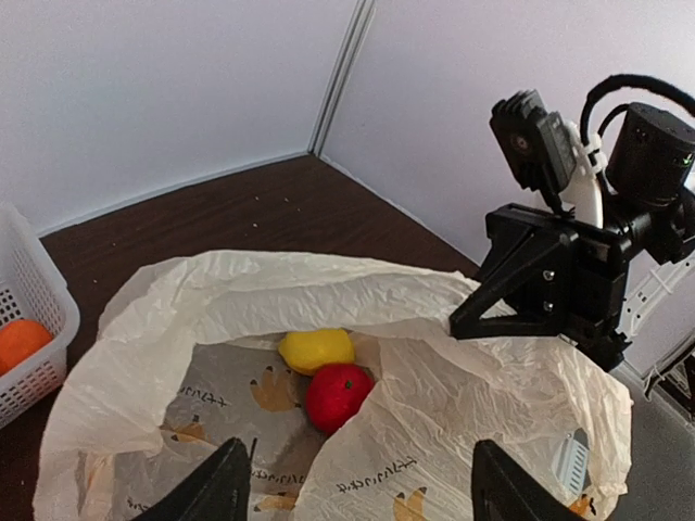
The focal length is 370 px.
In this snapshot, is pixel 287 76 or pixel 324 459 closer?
pixel 324 459

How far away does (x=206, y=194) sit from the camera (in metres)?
0.621

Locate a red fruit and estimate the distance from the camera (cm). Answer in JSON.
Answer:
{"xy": [340, 393], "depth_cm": 35.7}

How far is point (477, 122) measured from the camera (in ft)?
2.278

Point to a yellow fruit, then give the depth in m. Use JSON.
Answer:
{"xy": [315, 350], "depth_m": 0.396}

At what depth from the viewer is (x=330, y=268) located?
16.9cm

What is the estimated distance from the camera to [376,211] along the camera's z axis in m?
0.772

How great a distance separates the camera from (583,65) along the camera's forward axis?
1.723 feet

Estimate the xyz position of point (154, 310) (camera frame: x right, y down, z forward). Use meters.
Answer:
(-0.095, 0.018, 0.154)

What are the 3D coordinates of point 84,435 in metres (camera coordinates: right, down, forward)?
(-0.140, 0.084, 0.139)

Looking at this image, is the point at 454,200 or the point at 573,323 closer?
the point at 573,323

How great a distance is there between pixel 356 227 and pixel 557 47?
1.781 ft

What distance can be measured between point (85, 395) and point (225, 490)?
117 mm

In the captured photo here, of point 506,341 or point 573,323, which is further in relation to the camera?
point 506,341

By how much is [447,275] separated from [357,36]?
31.26 inches

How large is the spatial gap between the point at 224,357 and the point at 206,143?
1.448ft

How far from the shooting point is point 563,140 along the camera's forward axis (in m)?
0.160

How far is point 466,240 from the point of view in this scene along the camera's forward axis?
0.808 metres

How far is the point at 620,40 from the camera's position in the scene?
0.462 metres
